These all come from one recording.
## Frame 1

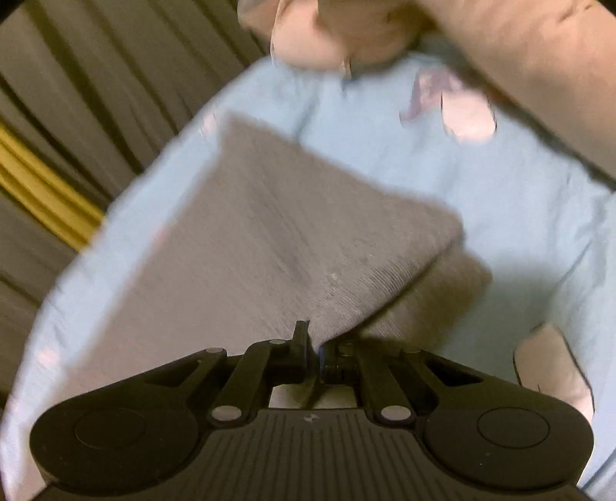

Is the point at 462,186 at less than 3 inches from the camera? No
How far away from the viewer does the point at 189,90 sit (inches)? 37.2 inches
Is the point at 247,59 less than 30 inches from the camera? No
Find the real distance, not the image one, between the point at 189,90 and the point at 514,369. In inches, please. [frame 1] 50.5 inches
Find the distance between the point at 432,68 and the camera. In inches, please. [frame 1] 9.2 inches
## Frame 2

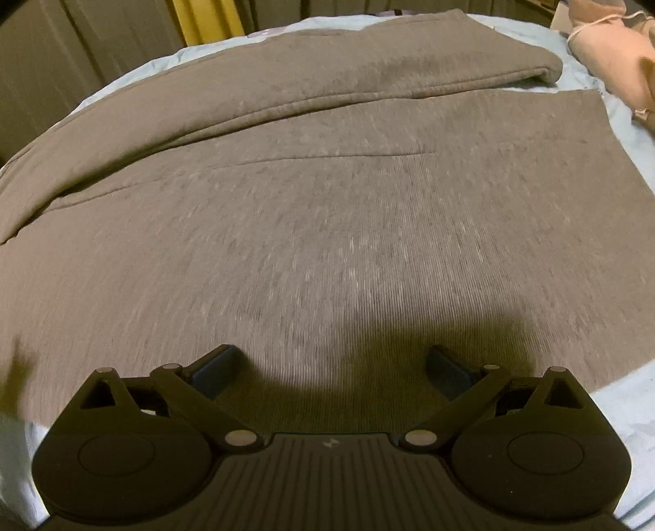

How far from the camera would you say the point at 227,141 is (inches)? 8.2 inches
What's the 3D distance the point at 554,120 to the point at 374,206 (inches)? 7.7 inches
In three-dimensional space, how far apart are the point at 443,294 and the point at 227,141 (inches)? 7.4 inches
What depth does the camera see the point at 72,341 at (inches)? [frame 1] 11.9 inches
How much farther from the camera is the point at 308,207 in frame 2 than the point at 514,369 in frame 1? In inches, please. 2.8 inches
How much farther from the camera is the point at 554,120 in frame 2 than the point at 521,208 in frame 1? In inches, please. 2.0 inches
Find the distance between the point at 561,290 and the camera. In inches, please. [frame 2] 5.3 inches
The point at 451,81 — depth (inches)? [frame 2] 8.1 inches
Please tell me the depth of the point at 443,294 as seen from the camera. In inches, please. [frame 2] 5.7 inches
